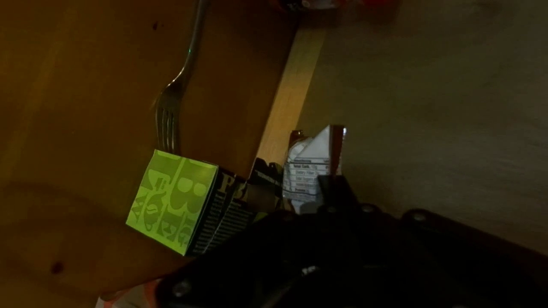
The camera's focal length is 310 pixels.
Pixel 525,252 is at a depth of 9.9 cm.
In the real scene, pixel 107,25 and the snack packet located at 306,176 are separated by 18.8 cm, point to point.
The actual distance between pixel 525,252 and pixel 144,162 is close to 26.3 cm.
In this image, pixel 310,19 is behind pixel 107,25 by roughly 17.7 cm.
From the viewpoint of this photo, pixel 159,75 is 27.3 cm away.
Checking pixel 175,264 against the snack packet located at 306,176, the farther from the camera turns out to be pixel 175,264.
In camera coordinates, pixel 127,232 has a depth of 27.4 cm.
